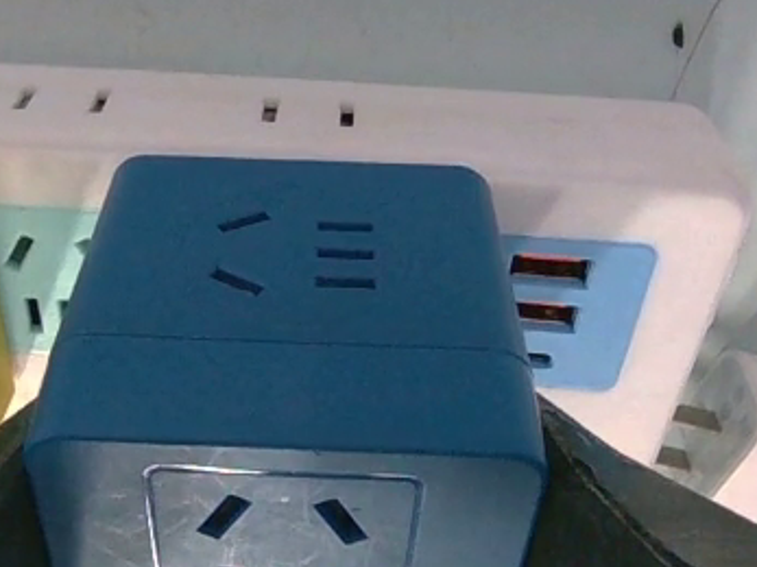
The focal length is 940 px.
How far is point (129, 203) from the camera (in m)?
0.131
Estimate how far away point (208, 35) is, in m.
0.167
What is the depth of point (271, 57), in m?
0.169
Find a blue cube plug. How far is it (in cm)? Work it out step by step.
Position in the image: (286, 463)
Endpoints: (32, 425), (542, 445)
Apparent size = √((542 - 32)² + (445 - 425)²) = 510 px
Physical size ≈ 5.5 cm
Distance = focal length · physical size / apparent size = 940 · 5.5 / 510 = 10.1 cm
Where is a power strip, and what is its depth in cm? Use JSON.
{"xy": [620, 197], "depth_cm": 14.7}
